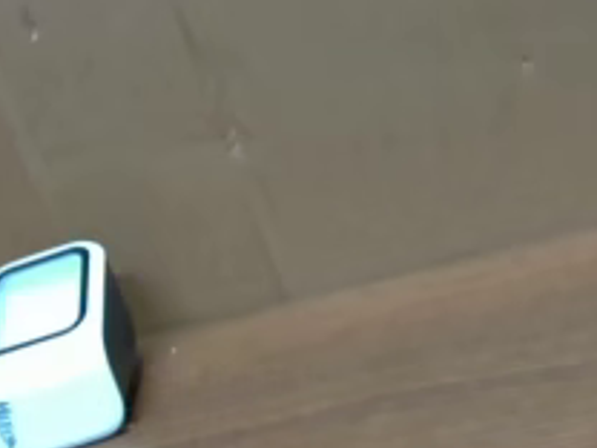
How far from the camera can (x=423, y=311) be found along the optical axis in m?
0.567

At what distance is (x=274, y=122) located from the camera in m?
0.611

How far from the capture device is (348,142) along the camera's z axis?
607 mm

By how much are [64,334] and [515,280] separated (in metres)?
0.272

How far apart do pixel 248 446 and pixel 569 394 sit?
0.170 metres

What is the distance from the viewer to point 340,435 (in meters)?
0.469

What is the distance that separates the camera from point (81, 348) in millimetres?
534

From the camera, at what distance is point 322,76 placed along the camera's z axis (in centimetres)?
59.4

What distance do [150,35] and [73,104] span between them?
74 millimetres

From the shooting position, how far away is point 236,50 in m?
0.598

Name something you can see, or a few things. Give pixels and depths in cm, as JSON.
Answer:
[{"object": "scanner", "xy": [47, 354], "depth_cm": 53.6}]

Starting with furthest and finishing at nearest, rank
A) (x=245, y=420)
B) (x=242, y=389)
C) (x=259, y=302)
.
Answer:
(x=259, y=302) → (x=242, y=389) → (x=245, y=420)

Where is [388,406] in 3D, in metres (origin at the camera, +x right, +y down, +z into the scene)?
(0.048, 0.096, 0.481)

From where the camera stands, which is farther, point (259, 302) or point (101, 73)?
point (259, 302)

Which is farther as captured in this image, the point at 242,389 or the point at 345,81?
the point at 345,81

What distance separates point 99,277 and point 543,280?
0.271m

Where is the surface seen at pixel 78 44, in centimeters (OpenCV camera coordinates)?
(-14.0, -11.3, 61.4)

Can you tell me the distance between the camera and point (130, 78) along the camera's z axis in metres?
0.617
